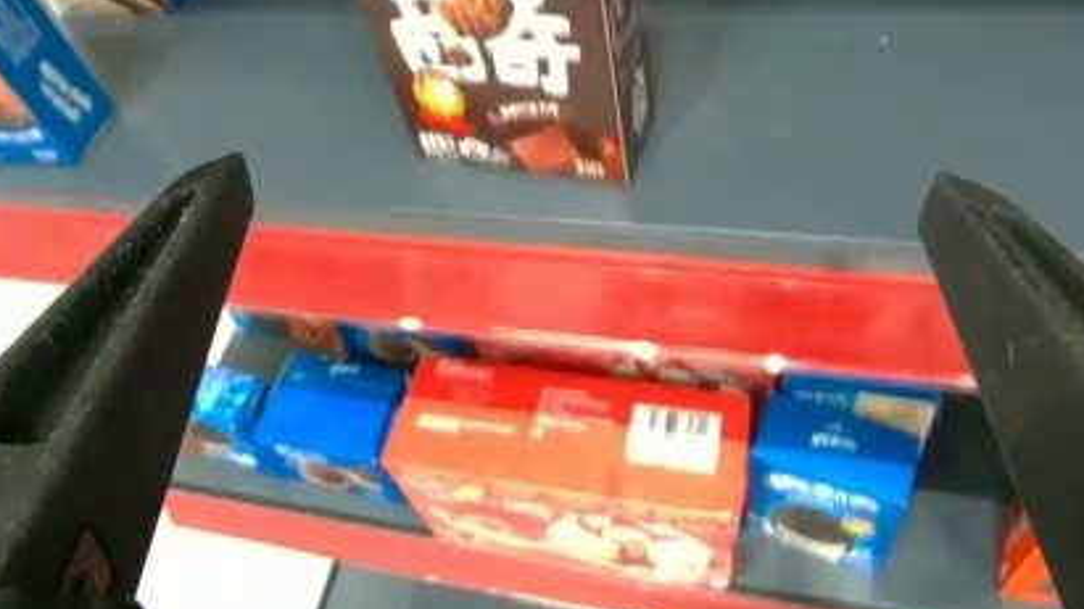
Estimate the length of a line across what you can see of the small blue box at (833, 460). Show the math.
Real span: about 9.8 cm
Edge pixels: (755, 437), (914, 484)
Apparent span = sqrt((914 - 755)^2 + (484 - 437)^2) = 166 px
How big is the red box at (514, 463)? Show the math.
Real span: about 23.6 cm
Edge pixels: (387, 447), (743, 493)
Apparent span = sqrt((743 - 387)^2 + (493 - 447)^2) = 359 px
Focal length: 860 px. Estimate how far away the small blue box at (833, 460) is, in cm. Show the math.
Depth = focal length * real span / apparent span = 860 * 9.8 / 166 = 50.8 cm
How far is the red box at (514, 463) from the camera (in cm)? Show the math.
Depth = focal length * real span / apparent span = 860 * 23.6 / 359 = 56.5 cm
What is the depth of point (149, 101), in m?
0.423
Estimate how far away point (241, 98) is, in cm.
41.0
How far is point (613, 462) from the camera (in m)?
0.551
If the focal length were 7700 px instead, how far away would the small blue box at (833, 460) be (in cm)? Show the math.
Depth = focal length * real span / apparent span = 7700 * 9.8 / 166 = 454.6 cm
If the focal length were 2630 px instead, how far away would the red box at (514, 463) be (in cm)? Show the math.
Depth = focal length * real span / apparent span = 2630 * 23.6 / 359 = 172.9 cm
